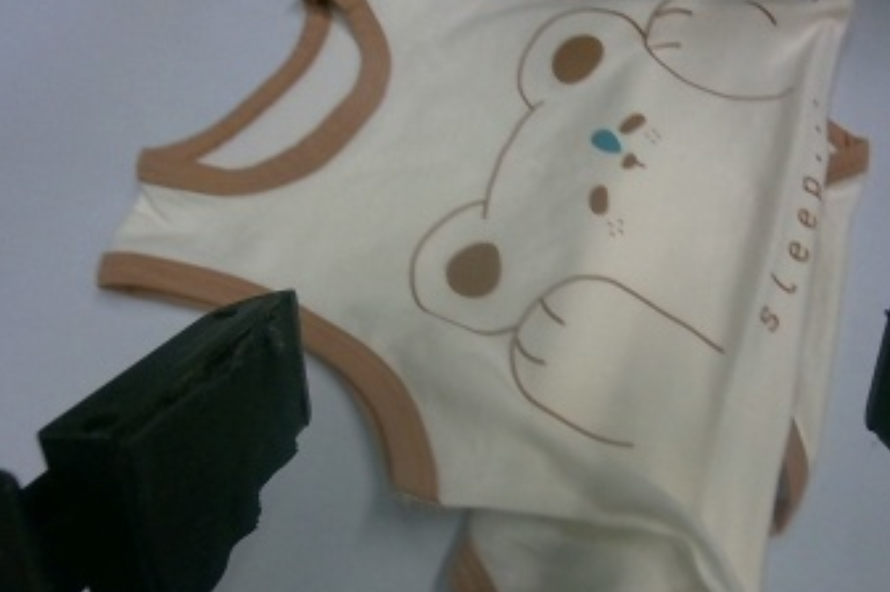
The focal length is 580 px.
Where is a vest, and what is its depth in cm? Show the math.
Location: (569, 241)
Edges: (133, 293), (838, 293)
Size in pixels = 838 − 133 = 705 px
Physical size ≈ 25.3 cm
Distance = focal length × physical size / size in pixels = 580 × 25.3 / 705 = 20.8 cm
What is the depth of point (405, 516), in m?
0.171
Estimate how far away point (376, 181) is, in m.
0.224
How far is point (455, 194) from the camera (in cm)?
22.3
